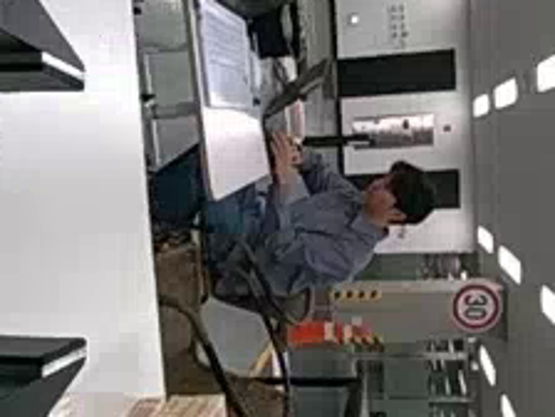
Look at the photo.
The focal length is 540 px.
please estimate depth for pixel (536,207)
Use m.
5.32 meters
For this image, determine the depth of pixel (120,122). Use m.
0.59 meters
is pixel (533,388) more distant from the lens than pixel (538,1)
yes
Need to know if pixel (392,214) is further from the camera than pixel (429,26).
no
Is distance camera to pixel (83,234) smaller than 1 meter?
yes
